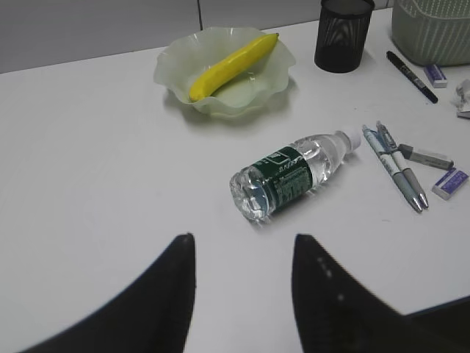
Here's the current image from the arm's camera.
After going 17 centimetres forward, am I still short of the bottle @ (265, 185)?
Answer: Yes
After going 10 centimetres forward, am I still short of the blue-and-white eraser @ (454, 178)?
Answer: Yes
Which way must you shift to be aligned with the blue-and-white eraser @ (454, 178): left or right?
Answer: Right!
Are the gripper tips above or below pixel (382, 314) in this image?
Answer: The gripper tips appear above pixel (382, 314) in the image.
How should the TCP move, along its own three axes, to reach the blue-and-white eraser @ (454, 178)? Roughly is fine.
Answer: It's 26 centimetres to the right, 10 centimetres down and 30 centimetres forward in the gripper's frame.
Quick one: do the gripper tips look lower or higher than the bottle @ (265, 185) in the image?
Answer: In the image, the gripper tips appear lower than the bottle @ (265, 185).
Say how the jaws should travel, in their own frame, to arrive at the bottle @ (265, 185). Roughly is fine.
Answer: The hand-frame displacement from the fingertips to the bottle @ (265, 185) is 3 centimetres to the right, 8 centimetres down and 24 centimetres forward.
